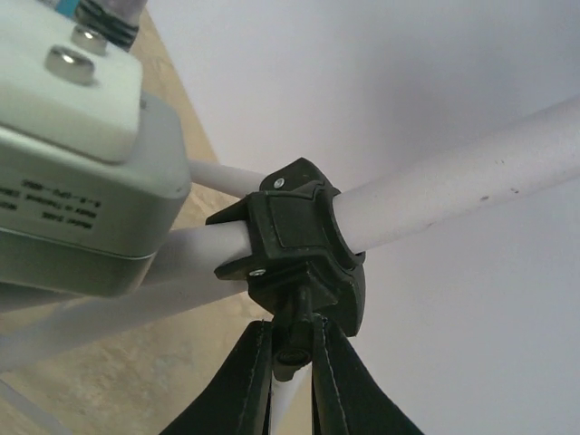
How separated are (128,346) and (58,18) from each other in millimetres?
311

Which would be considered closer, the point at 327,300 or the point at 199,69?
the point at 327,300

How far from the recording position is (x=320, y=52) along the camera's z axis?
0.468 meters

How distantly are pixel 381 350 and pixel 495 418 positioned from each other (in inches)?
7.18

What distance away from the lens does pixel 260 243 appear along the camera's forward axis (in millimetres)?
86

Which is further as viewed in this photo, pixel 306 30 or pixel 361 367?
pixel 306 30

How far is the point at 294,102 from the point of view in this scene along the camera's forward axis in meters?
0.496

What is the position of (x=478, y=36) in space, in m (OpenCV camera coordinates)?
(0.216, -0.206, 0.404)

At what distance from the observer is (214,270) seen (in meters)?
0.088

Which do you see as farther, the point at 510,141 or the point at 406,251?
the point at 406,251

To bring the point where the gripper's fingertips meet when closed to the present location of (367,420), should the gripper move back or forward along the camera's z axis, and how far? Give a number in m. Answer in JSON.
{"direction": "back", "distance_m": 0.045}

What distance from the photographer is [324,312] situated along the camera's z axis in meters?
0.105

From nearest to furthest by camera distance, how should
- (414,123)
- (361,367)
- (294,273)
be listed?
(361,367), (294,273), (414,123)

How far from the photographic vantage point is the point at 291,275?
9.0 cm

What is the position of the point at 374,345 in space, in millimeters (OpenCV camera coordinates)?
(130, 201, 546)

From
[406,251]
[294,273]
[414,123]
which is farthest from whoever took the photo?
[406,251]

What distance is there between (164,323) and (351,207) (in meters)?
0.315

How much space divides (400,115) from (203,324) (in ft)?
1.155

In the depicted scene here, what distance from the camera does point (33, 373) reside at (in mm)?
242

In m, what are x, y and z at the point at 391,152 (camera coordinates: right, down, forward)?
(0.134, -0.083, 0.469)

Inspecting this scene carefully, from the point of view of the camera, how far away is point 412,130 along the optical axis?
453 mm

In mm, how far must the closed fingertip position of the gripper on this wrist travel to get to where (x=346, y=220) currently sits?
35

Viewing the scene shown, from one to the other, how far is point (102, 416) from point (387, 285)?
381 millimetres

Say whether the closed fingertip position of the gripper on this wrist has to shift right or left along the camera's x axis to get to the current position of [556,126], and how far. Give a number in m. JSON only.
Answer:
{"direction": "right", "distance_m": 0.059}

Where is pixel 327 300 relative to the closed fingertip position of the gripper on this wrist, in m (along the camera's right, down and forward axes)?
(0.010, -0.010, 0.001)

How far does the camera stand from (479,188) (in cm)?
8.4

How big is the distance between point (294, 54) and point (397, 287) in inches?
14.02
